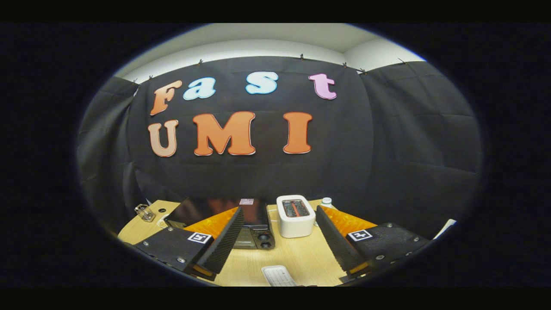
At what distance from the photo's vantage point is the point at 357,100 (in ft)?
2.604

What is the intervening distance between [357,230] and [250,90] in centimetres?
85.3

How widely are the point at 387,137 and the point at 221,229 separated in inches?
41.65

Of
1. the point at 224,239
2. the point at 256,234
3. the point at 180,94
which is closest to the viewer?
the point at 224,239

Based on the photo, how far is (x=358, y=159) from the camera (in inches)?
33.72

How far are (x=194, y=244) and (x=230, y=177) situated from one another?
0.762 metres

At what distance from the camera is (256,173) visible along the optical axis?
0.794 m

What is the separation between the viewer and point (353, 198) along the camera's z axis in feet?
2.978

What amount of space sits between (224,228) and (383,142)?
105.9 cm

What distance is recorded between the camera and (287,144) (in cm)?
78.7

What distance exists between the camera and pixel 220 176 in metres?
0.776

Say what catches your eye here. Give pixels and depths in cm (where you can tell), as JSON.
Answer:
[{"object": "white pop-up toaster", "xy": [295, 222], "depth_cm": 41.9}, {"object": "light wooden table", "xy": [301, 258]}, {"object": "small glass jar", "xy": [144, 212]}, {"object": "white-capped bottle", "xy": [326, 201]}, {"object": "white ridged tray", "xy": [279, 276]}]

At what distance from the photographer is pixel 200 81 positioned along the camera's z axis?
0.650 meters

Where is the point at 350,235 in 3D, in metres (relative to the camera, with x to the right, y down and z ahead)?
(0.047, 0.056, 0.072)

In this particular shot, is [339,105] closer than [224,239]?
No

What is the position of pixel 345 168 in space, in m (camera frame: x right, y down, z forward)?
(0.436, 0.063, 0.856)

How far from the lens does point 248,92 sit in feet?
2.338
